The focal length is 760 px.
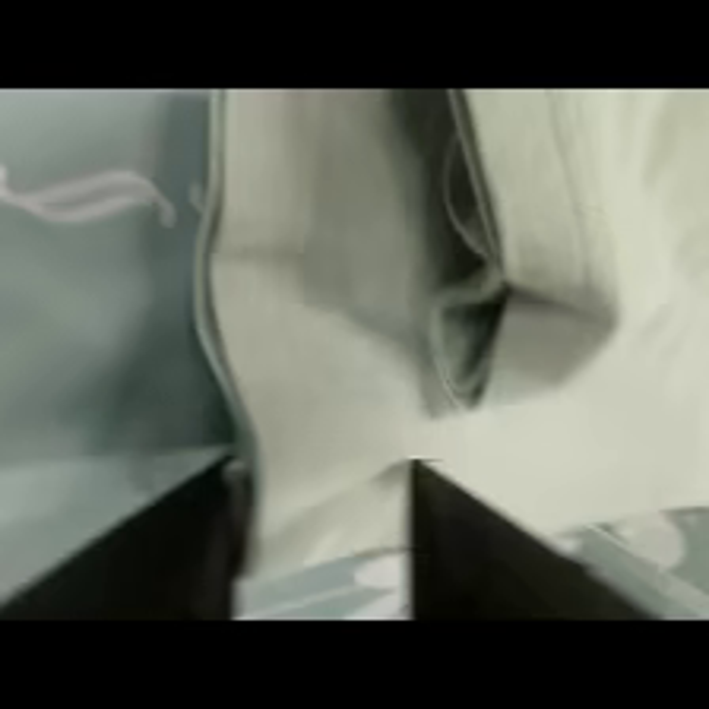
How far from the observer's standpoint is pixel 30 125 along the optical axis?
11.3 cm
